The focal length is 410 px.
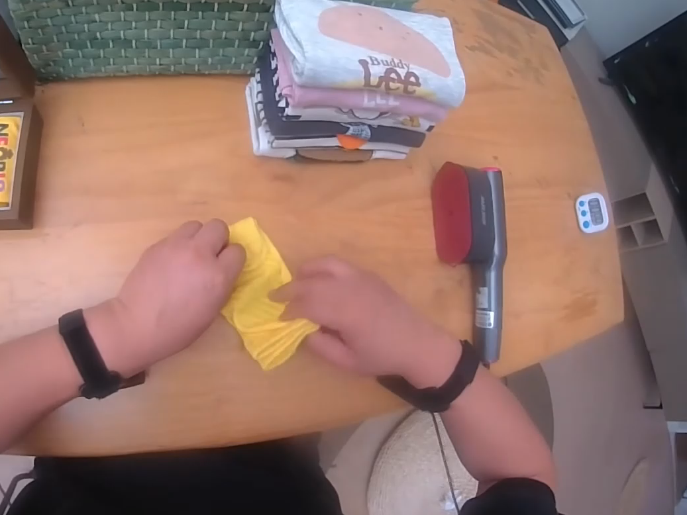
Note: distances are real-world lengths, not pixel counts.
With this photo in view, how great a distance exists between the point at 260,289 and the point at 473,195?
26.4cm

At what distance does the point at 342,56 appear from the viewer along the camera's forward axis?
289 millimetres

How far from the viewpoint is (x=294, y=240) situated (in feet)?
1.394

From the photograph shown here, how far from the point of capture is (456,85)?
1.177 ft

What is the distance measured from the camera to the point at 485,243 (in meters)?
0.474

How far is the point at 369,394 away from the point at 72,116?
0.445m

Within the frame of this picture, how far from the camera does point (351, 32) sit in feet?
0.994

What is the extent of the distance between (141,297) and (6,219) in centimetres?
15.3

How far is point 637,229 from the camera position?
180.2 cm

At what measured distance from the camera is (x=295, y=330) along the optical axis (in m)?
0.355

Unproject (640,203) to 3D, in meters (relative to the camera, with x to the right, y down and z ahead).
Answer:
(1.636, -0.258, 1.750)

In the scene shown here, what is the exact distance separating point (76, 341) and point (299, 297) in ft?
0.633

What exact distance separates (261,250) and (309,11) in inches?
8.99

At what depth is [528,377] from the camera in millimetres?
1671

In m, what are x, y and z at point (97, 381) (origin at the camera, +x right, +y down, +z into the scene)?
(-0.177, 0.095, 0.250)

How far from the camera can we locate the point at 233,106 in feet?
1.368

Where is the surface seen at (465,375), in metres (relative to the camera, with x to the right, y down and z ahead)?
(0.120, 0.112, 0.368)
